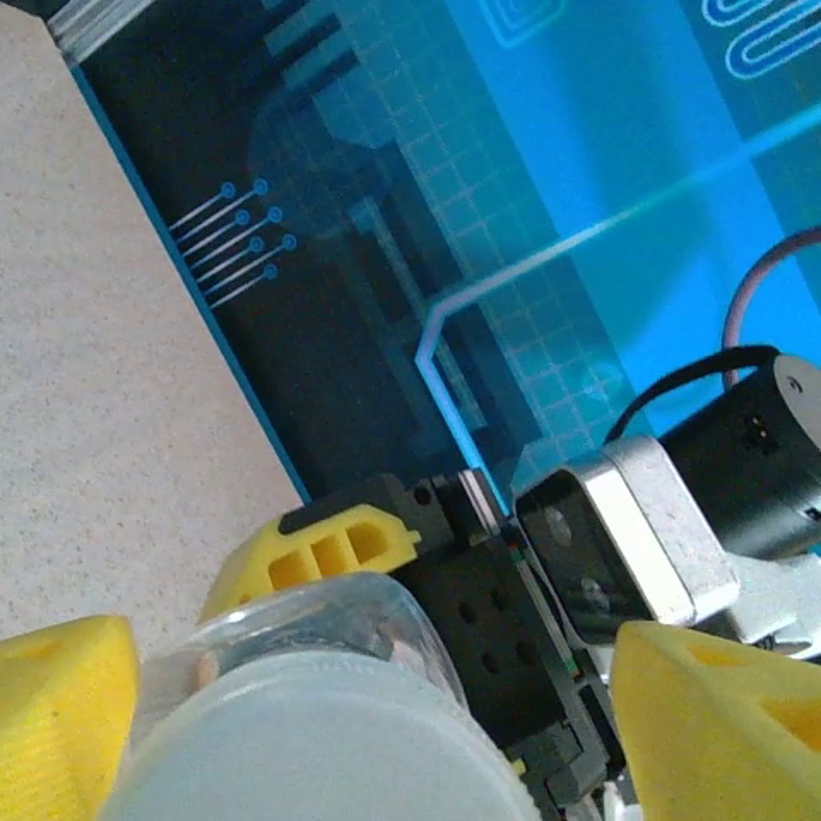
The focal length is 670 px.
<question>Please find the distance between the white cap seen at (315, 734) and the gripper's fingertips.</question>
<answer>It measures 39 mm.</answer>
